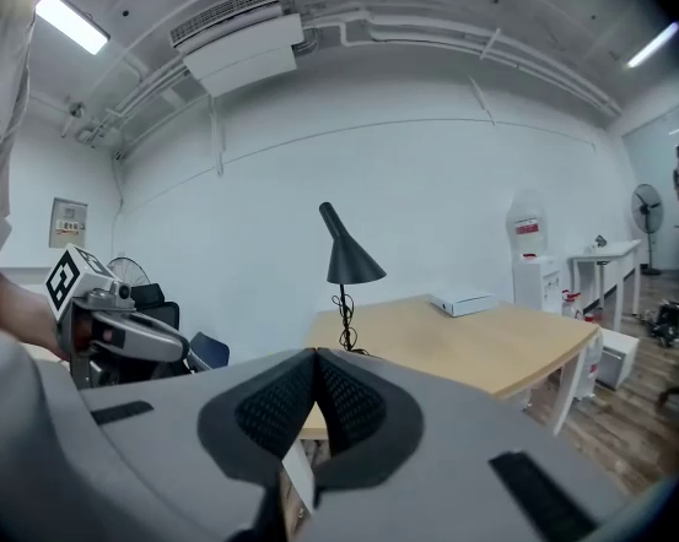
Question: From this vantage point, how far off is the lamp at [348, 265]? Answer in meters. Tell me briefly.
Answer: 0.43 meters from the camera.

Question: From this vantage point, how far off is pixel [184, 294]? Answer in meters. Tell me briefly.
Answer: 1.40 meters from the camera.

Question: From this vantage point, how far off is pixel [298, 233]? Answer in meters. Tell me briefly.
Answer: 1.33 meters from the camera.

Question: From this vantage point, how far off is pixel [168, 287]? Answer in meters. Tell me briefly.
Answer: 1.40 meters from the camera.

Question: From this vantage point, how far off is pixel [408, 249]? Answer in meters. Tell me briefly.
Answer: 1.31 meters from the camera.

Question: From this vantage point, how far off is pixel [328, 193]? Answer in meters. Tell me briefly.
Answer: 1.31 meters from the camera.

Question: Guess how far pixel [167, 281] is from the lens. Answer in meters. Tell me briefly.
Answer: 1.40 meters from the camera.

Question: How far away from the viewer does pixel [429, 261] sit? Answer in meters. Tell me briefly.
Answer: It's 1.31 meters away.

